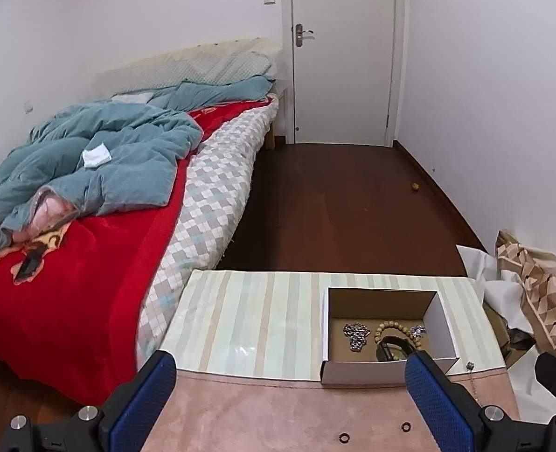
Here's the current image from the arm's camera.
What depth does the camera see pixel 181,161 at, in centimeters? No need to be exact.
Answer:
About 82 centimeters
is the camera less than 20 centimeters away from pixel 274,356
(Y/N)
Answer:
N
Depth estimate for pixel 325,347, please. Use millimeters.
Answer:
About 315 millimeters
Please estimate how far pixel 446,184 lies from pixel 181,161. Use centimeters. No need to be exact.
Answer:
About 147 centimeters
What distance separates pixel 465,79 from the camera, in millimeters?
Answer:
About 1130 millimeters
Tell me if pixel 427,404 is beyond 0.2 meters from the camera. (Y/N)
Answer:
N
